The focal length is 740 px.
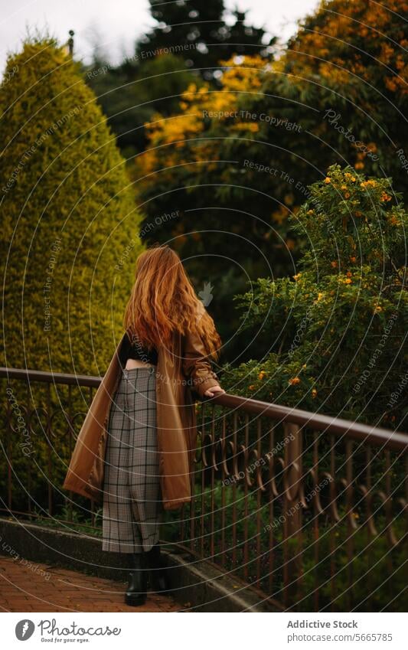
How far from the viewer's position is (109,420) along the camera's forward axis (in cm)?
412

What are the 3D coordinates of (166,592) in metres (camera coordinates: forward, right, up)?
(4.30, -0.22, -1.56)

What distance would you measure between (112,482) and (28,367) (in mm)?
2051

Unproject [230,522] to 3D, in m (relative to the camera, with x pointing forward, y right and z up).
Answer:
(4.74, 0.17, -1.27)

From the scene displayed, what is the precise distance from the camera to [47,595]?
4293mm

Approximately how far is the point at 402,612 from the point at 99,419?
6.13 ft

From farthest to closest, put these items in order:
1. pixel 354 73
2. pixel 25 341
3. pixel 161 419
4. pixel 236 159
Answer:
pixel 236 159, pixel 354 73, pixel 25 341, pixel 161 419

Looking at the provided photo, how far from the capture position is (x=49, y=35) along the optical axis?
6441 millimetres

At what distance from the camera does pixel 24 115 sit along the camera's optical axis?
614 cm

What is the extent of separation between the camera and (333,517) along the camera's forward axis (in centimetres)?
300

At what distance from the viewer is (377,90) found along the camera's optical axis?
8.91 meters

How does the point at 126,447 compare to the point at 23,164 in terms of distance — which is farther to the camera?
the point at 23,164

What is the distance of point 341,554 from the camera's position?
131 inches

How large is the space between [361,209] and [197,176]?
8693mm

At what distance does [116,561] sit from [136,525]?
0.64m

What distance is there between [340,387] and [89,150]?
310 centimetres

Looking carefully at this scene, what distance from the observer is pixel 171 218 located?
14.1 meters

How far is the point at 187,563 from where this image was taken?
425 centimetres

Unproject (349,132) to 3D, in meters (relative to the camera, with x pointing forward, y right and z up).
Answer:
(9.40, 1.86, 2.46)

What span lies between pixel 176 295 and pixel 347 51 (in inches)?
268

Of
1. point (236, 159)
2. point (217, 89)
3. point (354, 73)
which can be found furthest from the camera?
point (217, 89)

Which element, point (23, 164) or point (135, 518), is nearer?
point (135, 518)
